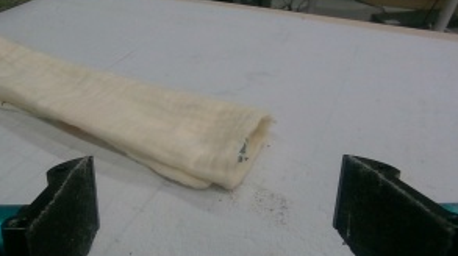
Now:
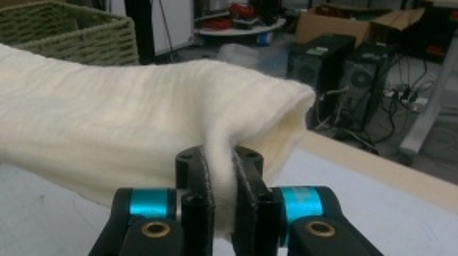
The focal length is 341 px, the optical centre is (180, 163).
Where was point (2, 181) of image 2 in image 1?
out of view
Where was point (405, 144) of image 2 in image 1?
hidden
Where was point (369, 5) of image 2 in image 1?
out of view
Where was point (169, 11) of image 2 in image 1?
out of view
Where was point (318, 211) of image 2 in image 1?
on the gripper
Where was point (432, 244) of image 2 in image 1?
[284, 32]
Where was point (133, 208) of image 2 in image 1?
on the gripper
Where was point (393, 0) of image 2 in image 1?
out of view
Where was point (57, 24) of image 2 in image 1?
out of view
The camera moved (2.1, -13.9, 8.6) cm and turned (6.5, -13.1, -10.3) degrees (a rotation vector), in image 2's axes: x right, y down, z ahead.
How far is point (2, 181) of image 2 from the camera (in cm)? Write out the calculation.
In image 1: out of view, so can't triangulate
Estimated depth ≈ 36.5 cm
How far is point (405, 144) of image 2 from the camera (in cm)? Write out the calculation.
In image 1: hidden, so can't triangulate
Estimated depth ≈ 143.9 cm
